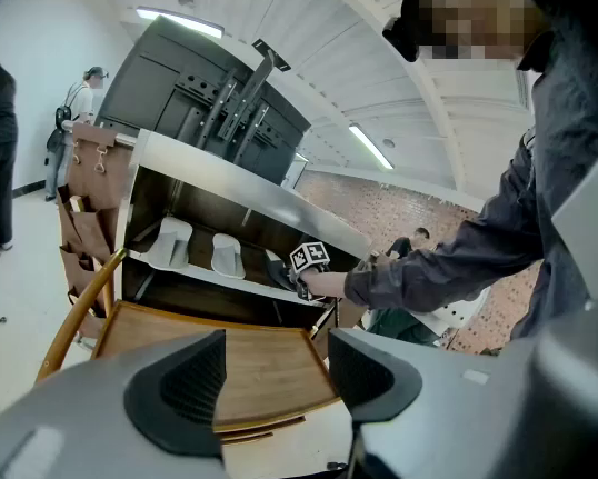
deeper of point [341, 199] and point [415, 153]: point [341, 199]
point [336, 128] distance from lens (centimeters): 354
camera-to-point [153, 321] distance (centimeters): 32
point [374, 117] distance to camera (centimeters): 267
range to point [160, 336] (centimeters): 30
